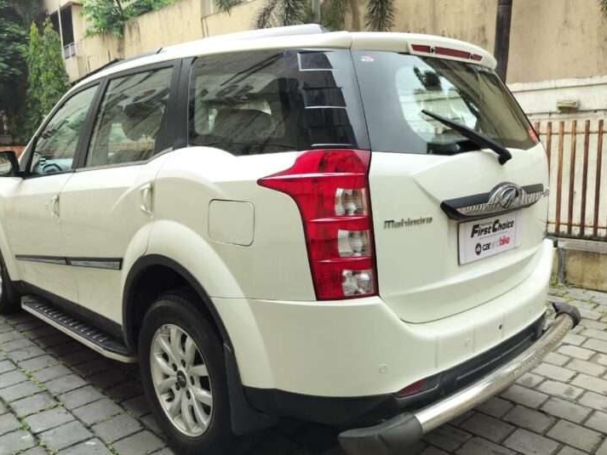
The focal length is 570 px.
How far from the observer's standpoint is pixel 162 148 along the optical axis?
8.91 ft

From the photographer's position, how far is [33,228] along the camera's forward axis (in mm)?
3796

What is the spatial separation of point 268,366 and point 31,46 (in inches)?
976

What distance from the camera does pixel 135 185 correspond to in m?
2.75

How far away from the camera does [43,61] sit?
75.1ft

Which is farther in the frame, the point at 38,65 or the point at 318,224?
the point at 38,65

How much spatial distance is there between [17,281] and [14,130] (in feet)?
98.5

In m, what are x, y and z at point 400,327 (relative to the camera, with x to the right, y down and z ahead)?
(0.35, 0.36, 2.05)

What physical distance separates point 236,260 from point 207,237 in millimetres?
194

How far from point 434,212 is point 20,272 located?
3341 millimetres

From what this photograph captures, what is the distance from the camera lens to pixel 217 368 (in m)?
2.32

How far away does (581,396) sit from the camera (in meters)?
3.28

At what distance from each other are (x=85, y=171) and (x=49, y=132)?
3.20ft

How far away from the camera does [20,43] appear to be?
2836 centimetres

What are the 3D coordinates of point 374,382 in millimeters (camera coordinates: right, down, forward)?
(251, 552, 2019)

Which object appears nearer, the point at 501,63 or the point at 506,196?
the point at 506,196

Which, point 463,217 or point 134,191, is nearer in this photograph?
point 463,217

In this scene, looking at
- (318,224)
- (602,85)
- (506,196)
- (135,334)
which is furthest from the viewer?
(602,85)

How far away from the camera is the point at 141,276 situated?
2727 millimetres

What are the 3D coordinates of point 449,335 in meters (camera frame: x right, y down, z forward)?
(0.56, 0.42, 2.19)

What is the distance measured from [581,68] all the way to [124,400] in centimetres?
842

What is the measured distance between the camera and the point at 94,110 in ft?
11.2

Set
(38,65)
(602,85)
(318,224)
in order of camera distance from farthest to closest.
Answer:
1. (38,65)
2. (602,85)
3. (318,224)
